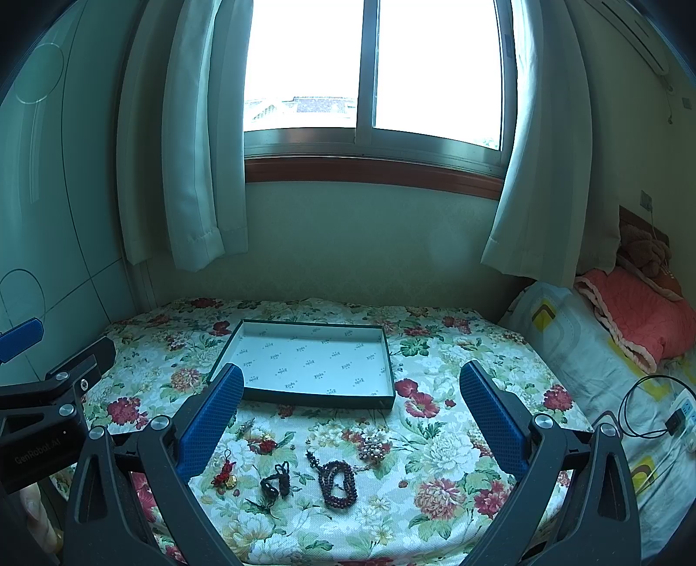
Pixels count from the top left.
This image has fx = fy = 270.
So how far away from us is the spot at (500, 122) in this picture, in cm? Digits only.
70.8

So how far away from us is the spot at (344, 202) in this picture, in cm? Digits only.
72.6

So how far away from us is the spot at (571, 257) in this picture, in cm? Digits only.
56.5

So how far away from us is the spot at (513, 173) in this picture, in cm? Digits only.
53.1

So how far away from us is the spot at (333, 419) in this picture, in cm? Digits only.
40.3

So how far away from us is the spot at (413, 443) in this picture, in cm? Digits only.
36.0

